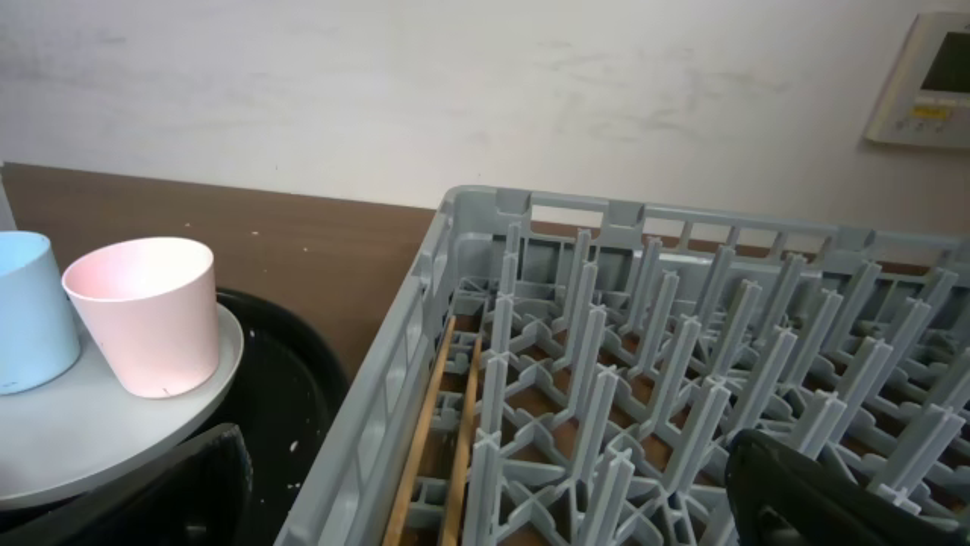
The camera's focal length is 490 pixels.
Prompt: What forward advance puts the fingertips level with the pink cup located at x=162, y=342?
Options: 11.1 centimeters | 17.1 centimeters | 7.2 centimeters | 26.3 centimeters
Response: 17.1 centimeters

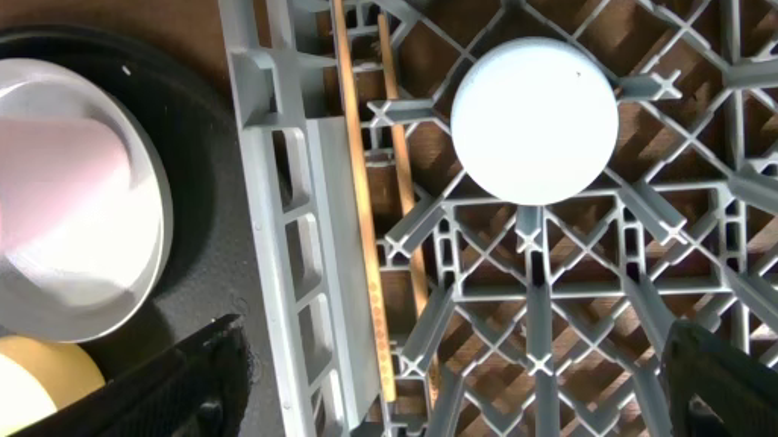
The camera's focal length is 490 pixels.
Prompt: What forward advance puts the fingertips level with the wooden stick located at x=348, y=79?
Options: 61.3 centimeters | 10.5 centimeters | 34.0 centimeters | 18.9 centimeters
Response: 18.9 centimeters

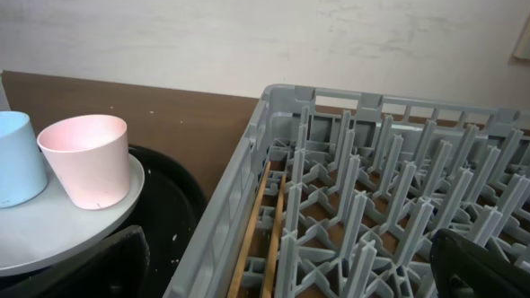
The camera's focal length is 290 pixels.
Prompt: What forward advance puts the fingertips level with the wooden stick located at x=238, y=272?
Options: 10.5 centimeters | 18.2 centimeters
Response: 10.5 centimeters

